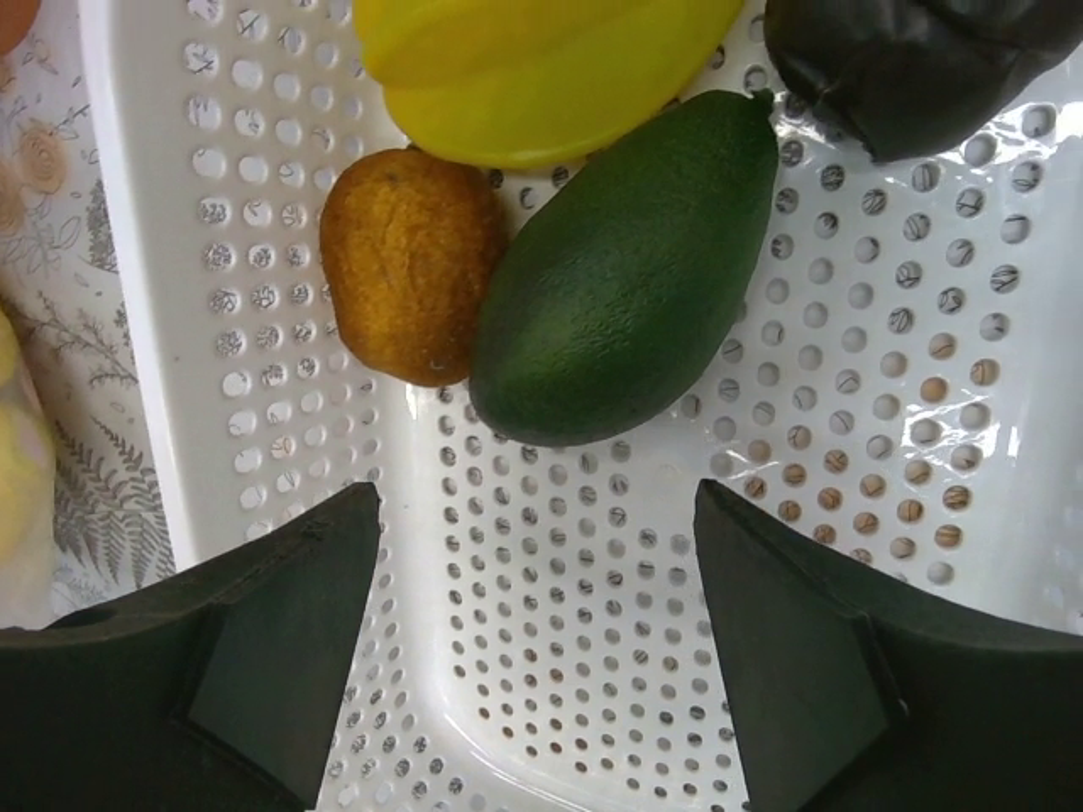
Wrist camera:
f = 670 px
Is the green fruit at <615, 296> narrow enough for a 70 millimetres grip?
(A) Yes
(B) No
A
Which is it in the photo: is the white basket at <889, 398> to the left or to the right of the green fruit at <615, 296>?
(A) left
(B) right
B
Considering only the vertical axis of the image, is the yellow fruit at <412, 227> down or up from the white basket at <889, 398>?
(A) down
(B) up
B
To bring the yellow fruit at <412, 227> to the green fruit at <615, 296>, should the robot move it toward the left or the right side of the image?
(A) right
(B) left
A
